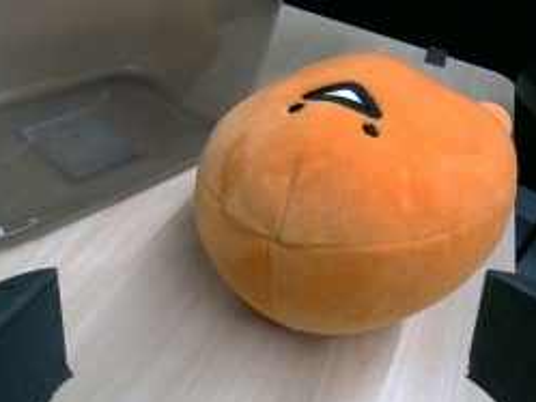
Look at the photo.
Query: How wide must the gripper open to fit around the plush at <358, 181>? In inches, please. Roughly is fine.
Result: 4 inches.
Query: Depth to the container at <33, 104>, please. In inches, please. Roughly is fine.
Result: 7 inches.
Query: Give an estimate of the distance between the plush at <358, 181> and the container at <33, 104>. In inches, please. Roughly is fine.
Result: 5 inches.
